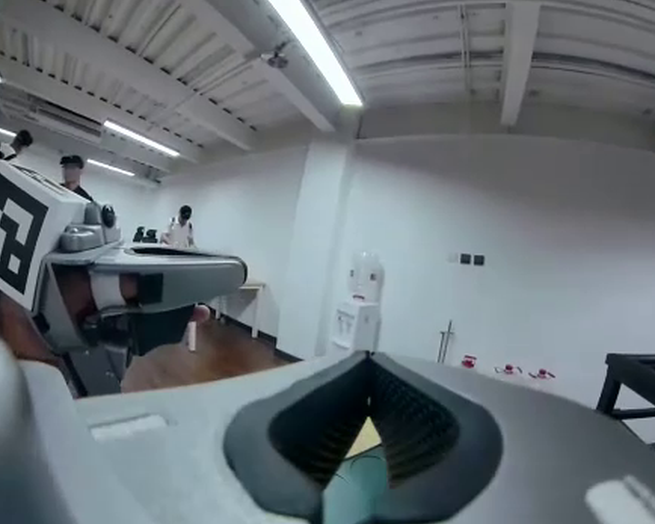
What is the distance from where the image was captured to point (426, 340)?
5.902 ft

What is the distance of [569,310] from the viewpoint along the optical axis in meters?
1.15

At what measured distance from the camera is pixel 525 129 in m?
1.31

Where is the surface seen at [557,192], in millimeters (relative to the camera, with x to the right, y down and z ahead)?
(1859, -549, 1214)

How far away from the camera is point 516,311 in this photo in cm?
140.3

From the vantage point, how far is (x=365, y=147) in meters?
2.16

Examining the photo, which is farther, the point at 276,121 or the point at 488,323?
the point at 276,121

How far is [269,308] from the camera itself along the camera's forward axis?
273.4 centimetres

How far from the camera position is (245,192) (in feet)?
10.21

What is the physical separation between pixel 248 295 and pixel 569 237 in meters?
3.50

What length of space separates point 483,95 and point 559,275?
68.76 inches

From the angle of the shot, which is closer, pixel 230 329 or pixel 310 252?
pixel 310 252

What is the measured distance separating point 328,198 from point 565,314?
2.35 metres

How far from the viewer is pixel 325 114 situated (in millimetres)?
1979

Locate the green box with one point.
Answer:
(358,491)

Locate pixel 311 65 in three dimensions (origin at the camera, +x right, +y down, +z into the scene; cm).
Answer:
(-21.7, -175.2, 164.6)

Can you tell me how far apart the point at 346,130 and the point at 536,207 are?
77.24 inches

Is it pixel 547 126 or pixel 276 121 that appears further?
pixel 276 121
